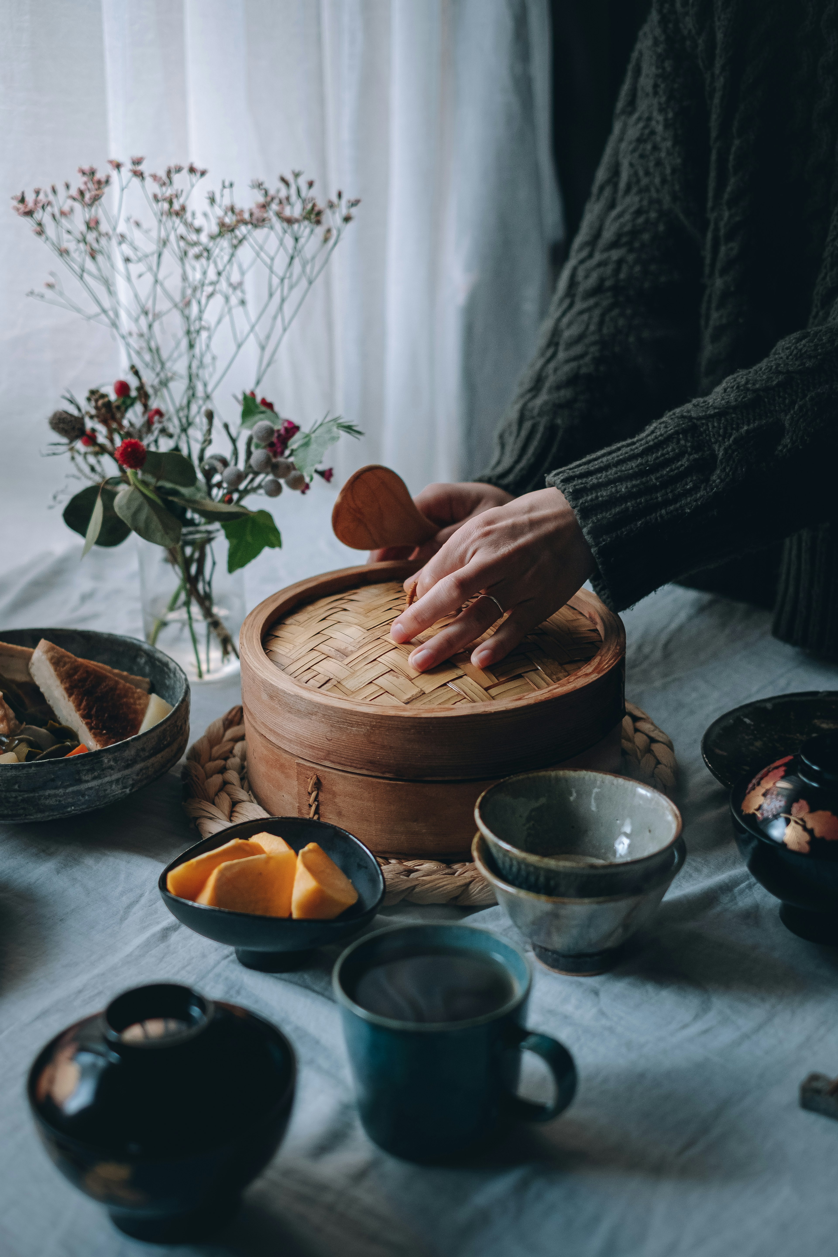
what depth is the point at (x=568, y=501) at 815 mm
More than 1600 mm between the camera and the bamboo steamer basket? Reply YES or NO. NO
Is it the grey ceramic bowl seen at (x=283, y=932) or the black ceramic bowl seen at (x=163, y=1109) that's farther from the camera? the grey ceramic bowl
